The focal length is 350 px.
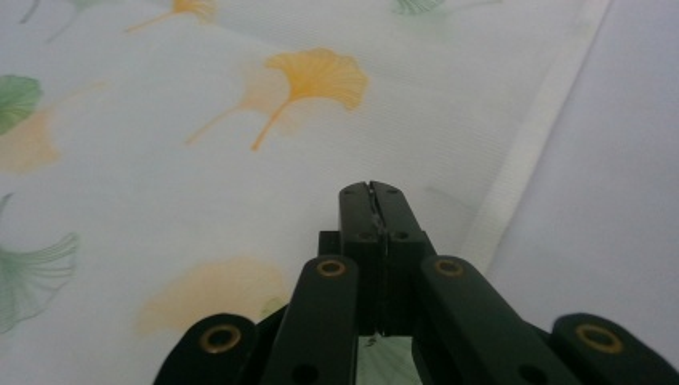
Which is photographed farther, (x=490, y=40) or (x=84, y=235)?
(x=490, y=40)

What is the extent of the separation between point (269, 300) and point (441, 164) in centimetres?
8.2

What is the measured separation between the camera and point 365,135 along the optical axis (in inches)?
5.83

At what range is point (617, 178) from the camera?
12.6 centimetres

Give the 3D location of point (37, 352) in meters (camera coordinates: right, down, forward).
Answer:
(-0.103, 0.055, 0.119)

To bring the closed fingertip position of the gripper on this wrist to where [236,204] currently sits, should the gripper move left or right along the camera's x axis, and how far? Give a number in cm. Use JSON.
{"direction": "left", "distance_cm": 5.0}

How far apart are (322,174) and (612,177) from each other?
10.8 cm

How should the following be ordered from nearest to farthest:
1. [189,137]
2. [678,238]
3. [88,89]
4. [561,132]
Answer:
[678,238] → [561,132] → [189,137] → [88,89]

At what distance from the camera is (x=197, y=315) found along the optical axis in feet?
0.391

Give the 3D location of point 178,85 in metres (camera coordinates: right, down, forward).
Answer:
(-0.082, -0.054, 0.177)

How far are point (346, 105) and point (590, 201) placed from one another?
10.2cm

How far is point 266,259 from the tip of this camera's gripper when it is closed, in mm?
42

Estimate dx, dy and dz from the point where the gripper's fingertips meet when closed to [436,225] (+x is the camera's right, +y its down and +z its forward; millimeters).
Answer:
(26, 5, 13)

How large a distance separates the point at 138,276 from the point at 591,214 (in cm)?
16.5

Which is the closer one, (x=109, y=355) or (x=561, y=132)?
(x=109, y=355)

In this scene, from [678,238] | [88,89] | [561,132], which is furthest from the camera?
[88,89]

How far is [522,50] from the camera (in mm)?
164

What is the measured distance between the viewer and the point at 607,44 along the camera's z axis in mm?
160

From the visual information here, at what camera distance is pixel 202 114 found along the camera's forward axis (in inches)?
6.49

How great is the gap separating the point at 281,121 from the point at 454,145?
0.248ft

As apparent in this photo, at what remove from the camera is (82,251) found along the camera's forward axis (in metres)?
0.136

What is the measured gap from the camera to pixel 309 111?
15.8 centimetres

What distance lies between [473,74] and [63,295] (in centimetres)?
19.1

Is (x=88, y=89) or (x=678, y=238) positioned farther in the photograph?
(x=88, y=89)

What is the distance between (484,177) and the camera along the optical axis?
0.132 meters

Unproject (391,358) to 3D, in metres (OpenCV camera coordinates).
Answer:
(0.014, 0.044, 0.092)

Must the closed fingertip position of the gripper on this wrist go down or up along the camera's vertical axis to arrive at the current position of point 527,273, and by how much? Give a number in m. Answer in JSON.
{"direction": "down", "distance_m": 0.020}
